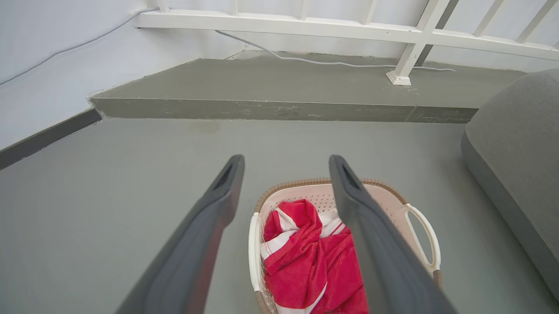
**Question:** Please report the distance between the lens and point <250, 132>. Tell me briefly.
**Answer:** The camera depth at point <250, 132> is 658 millimetres.

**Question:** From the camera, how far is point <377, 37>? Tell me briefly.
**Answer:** Point <377, 37> has a depth from the camera of 635 millimetres.

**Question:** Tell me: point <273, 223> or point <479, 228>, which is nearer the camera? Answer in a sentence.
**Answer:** Between point <273, 223> and point <479, 228>, the one that comes first in depth is point <273, 223>.

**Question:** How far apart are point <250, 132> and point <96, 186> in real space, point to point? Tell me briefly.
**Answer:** The 3D distance between point <250, 132> and point <96, 186> comes to 418 millimetres.

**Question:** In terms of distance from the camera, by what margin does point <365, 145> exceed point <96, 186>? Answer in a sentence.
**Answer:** Measured from the camera, point <365, 145> sits behind point <96, 186> by 147 millimetres.

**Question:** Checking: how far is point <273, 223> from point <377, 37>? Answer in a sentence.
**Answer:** Point <377, 37> lies at a distance from point <273, 223> of about 621 millimetres.

